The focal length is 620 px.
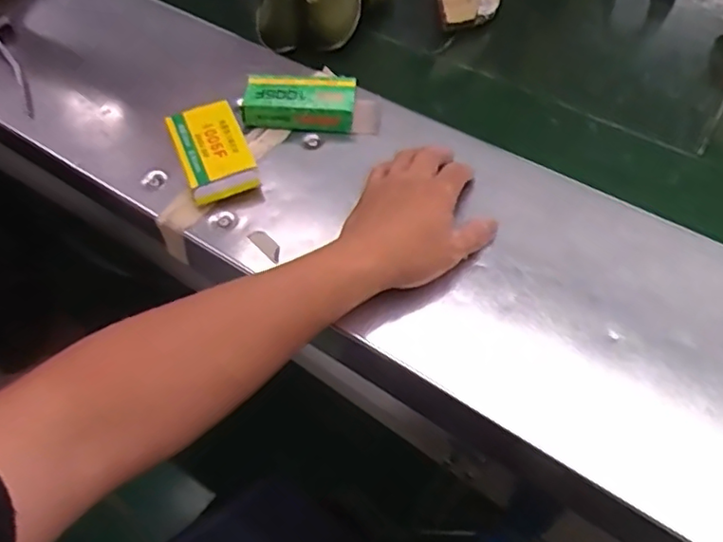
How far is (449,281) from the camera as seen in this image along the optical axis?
1.633ft

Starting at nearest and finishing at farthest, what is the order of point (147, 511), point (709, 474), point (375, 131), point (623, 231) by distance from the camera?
point (709, 474)
point (623, 231)
point (375, 131)
point (147, 511)

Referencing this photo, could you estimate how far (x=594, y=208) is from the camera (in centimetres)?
52.8

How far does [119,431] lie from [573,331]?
12.73 inches

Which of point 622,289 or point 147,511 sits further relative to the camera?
point 147,511

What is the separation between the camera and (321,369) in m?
0.70

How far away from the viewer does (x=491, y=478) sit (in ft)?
2.46

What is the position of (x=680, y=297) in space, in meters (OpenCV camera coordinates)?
(0.247, 0.020, 0.480)

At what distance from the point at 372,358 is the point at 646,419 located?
0.21 metres

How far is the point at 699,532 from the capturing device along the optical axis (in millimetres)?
387

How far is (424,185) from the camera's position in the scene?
1.609 feet

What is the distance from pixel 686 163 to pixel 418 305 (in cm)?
34.4

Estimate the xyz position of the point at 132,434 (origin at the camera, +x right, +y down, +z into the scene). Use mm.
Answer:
(-134, 95, 360)

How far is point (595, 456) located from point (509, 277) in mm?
146

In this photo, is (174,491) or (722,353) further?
(174,491)

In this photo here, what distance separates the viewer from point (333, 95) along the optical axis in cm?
58.0

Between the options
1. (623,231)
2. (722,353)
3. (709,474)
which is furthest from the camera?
(623,231)

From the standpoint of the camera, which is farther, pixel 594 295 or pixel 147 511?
pixel 147 511

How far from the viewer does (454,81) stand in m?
0.80

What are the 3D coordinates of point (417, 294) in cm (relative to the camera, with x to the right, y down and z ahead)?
(4.4, 1.8, 48.5)

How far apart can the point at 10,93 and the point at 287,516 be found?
52.8 cm

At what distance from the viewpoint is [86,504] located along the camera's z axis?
13.74 inches

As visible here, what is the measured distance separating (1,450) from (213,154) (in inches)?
12.41
